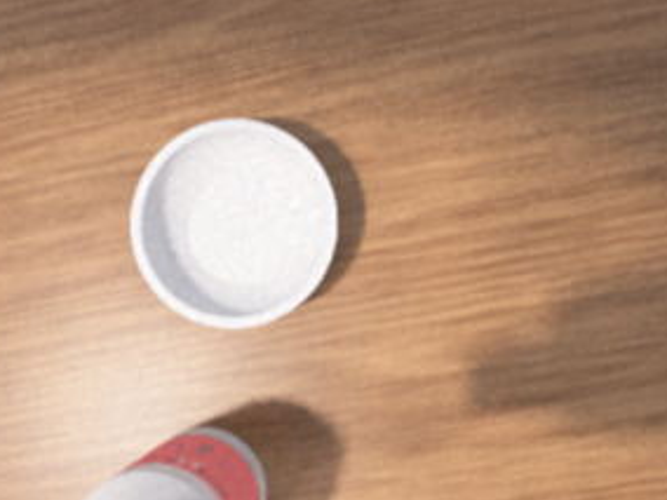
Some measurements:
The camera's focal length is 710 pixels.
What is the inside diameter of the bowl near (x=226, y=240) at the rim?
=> 77 millimeters.
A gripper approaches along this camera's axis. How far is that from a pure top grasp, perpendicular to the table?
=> 5°.
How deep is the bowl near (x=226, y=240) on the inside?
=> 23 millimeters.
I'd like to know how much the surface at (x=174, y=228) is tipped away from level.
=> 41°.
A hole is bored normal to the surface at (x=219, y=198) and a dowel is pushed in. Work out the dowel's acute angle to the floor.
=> 90°.
